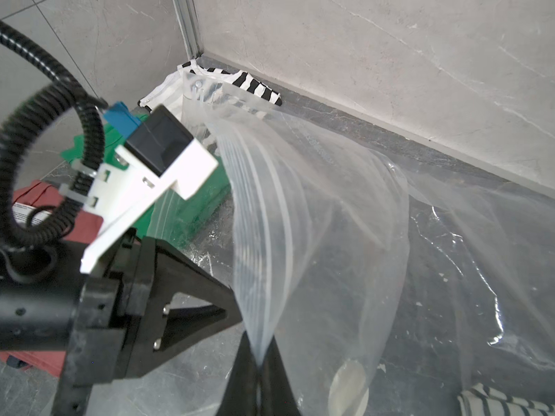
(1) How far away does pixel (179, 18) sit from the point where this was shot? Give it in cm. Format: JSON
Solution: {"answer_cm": 55.2}
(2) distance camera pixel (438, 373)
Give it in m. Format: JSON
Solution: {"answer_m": 0.276}
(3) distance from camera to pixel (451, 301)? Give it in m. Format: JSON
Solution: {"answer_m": 0.313}
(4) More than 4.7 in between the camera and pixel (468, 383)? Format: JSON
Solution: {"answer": true}
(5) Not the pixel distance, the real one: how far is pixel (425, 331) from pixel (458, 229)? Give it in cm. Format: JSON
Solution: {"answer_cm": 15.4}
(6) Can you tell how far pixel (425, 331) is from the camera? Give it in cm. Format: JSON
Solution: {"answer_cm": 29.6}
